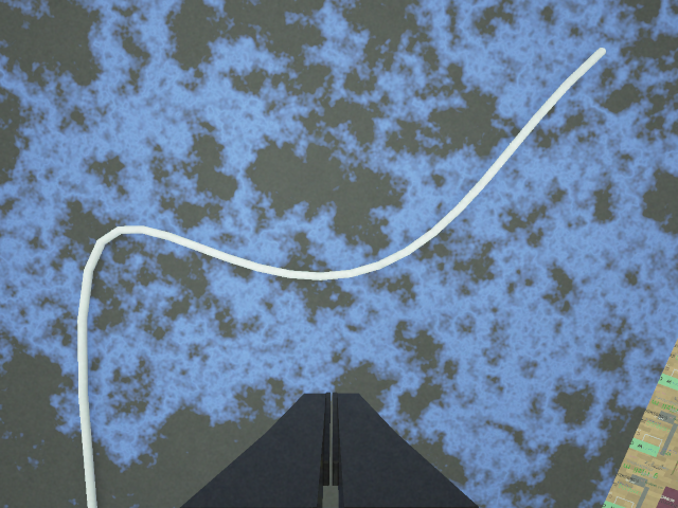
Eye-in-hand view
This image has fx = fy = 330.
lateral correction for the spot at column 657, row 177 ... Right.
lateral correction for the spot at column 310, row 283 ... Left.
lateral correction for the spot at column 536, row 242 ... Right.
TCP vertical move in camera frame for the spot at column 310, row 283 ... Up.
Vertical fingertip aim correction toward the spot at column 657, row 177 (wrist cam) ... Up.
